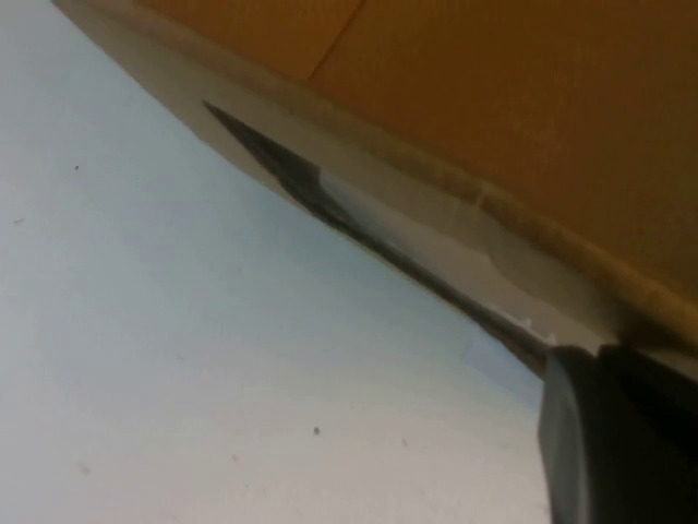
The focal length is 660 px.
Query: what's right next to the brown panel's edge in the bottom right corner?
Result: a dark, rounded object, probably part of the gripper, is next to it.
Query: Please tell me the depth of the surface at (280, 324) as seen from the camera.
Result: 37.9 cm
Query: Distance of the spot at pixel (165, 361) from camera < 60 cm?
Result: Yes
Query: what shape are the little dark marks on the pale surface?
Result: mostly small round specks
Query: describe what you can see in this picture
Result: it's a blurry close-up of a pale, speckled surface with a big orange-brown panel slanting across the top right. a beige strip with a long dark gap runs along the panel's edge. a dark object, likely part of the gripper, pokes in at the bottom right.
